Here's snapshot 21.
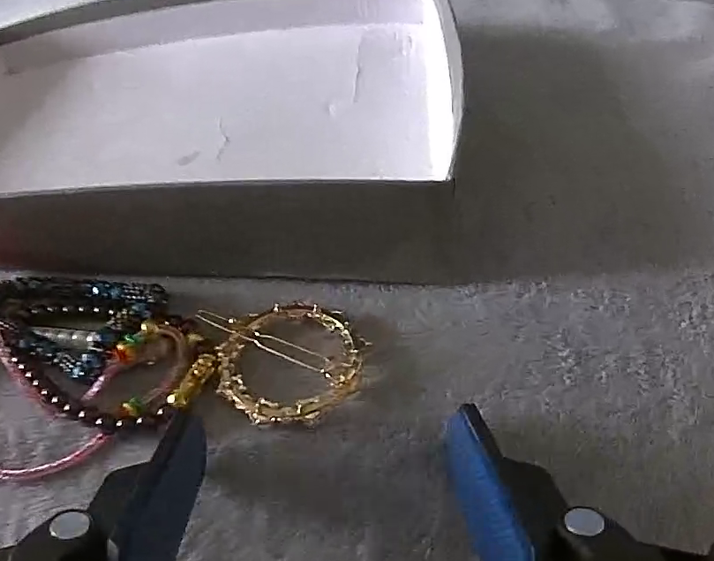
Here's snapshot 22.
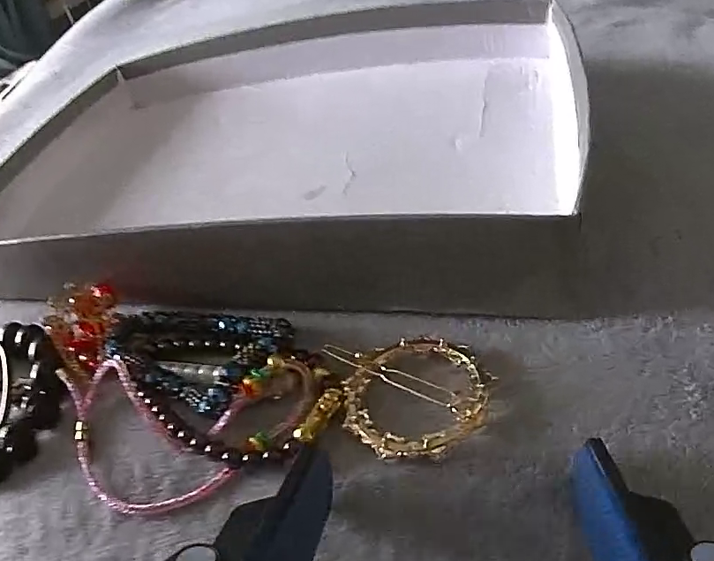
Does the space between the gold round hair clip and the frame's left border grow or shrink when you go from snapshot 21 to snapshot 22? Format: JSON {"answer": "grow"}
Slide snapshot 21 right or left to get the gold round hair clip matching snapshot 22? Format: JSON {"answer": "right"}
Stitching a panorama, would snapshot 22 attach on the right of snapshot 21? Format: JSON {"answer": "no"}
